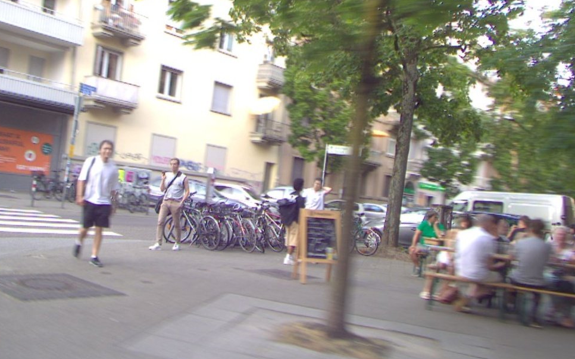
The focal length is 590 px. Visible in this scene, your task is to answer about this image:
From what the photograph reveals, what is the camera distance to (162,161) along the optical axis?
97.5 feet

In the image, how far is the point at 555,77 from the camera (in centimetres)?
774

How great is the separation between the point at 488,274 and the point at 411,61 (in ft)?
12.0

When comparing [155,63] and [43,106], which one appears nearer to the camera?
[43,106]

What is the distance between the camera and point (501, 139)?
124ft

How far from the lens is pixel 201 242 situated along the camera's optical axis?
41.9ft

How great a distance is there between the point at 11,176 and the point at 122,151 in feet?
19.4

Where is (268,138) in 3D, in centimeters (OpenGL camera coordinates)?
(-123, 233, -3510)

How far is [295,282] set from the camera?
9.20 metres

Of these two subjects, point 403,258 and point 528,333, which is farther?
point 403,258

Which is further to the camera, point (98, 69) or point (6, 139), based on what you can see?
point (98, 69)

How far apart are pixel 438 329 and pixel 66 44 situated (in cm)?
2156

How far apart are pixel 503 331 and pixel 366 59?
3.86m

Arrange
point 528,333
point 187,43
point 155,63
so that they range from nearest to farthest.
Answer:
1. point 187,43
2. point 528,333
3. point 155,63

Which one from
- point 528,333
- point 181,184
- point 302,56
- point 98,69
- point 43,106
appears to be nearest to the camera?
point 302,56

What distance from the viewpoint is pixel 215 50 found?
21.8ft

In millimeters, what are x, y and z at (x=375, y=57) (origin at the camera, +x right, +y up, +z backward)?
(789, 1079, -5606)

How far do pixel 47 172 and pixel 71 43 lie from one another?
5410 millimetres

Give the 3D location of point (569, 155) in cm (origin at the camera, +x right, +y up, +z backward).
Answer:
(307, 26, -704)

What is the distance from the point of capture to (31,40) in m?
23.4

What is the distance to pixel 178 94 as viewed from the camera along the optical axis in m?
30.6

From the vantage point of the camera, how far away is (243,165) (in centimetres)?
3483

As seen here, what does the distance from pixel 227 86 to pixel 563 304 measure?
27.0 m
